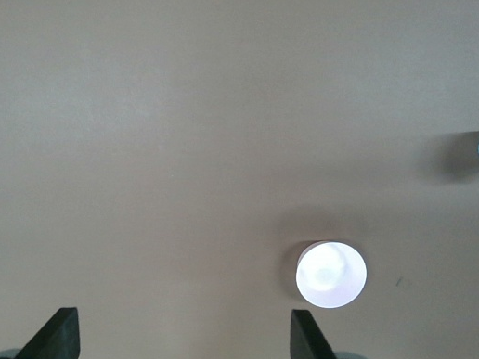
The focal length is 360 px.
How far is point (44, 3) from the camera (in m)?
0.587
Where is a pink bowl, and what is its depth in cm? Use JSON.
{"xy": [330, 273], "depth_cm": 64.3}
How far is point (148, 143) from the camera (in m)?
0.621
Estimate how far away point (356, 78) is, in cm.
59.1
